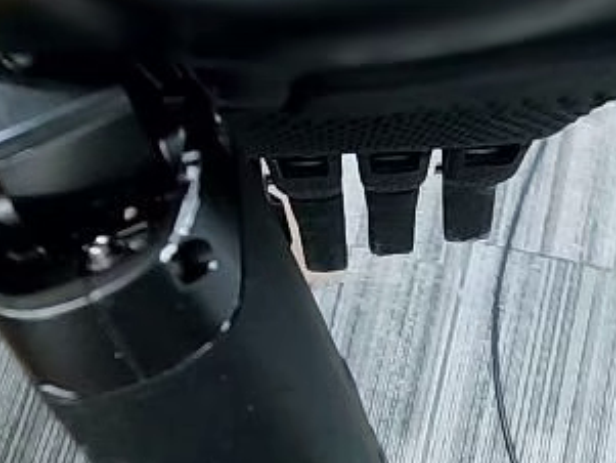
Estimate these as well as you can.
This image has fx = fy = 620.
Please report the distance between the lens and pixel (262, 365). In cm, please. Approximately 7.3 centimeters.
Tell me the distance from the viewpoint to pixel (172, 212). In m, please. Approximately 0.064 meters.
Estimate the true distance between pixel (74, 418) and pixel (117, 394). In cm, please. Approximately 0.8 centimeters.
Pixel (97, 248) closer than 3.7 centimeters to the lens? No.
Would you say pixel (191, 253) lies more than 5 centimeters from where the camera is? Yes.
